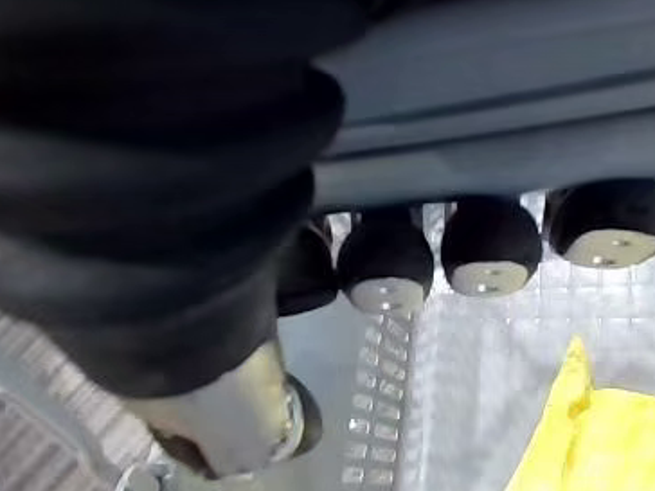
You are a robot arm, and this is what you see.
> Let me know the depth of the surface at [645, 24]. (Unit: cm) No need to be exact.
Around 6 centimeters.
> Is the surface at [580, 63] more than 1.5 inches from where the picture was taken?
yep
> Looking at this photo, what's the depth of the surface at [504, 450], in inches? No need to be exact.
Its depth is about 12 inches.
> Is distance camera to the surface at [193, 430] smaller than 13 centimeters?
yep
